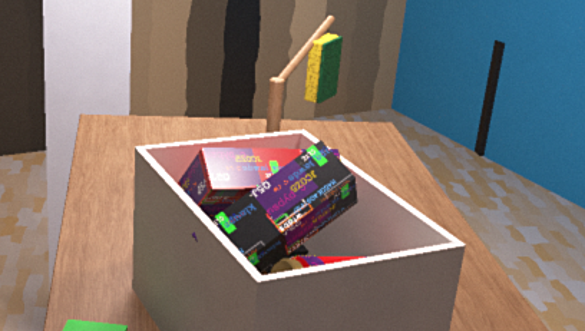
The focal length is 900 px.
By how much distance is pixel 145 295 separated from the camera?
4.028ft

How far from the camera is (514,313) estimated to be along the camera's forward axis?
132.0 cm

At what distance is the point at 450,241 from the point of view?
1.022 meters

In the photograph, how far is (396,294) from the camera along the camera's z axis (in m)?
0.993

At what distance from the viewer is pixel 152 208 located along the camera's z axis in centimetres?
116.0

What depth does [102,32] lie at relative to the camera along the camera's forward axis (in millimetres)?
2340

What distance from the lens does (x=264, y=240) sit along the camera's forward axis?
40.18 inches

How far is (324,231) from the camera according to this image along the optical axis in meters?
1.276
